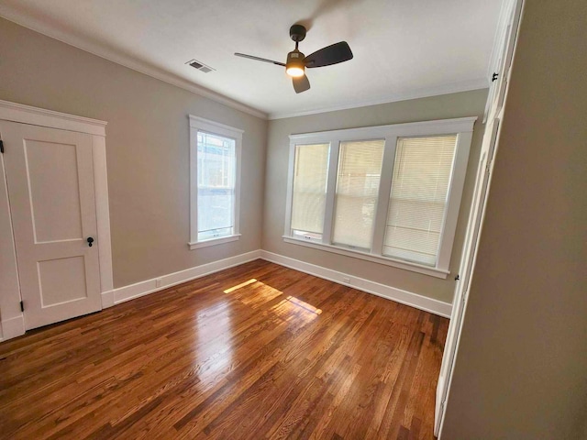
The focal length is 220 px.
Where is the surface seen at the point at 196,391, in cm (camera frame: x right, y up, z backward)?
(-72, -128, -164)

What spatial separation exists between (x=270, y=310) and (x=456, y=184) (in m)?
2.76

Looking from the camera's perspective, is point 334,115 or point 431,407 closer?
point 431,407

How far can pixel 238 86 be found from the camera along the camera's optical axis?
3.06 meters

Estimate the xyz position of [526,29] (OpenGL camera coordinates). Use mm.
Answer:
(933, 761, -880)

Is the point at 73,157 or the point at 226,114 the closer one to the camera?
the point at 73,157

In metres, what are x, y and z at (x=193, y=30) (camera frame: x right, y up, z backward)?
(-0.89, 1.68, -1.95)

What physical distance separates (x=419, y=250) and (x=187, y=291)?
10.8 feet

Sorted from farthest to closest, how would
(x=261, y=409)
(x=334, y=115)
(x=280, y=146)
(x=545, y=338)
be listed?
(x=280, y=146) > (x=334, y=115) > (x=261, y=409) > (x=545, y=338)

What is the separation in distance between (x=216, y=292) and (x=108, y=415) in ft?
5.65

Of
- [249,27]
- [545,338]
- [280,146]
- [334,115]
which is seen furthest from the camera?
[280,146]

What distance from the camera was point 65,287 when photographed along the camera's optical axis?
2338mm

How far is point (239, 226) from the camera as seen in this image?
13.8 feet

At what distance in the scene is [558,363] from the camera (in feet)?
3.09

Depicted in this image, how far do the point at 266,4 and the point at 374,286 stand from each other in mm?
3434

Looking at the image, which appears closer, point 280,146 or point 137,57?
point 137,57

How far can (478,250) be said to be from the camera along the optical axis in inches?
40.2

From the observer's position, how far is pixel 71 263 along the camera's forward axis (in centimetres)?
236

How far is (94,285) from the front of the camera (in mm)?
2508

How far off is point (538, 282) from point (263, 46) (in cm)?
266

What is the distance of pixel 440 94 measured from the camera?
2.73 metres

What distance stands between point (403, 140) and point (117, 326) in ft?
13.3

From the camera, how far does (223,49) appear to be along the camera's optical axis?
7.22ft
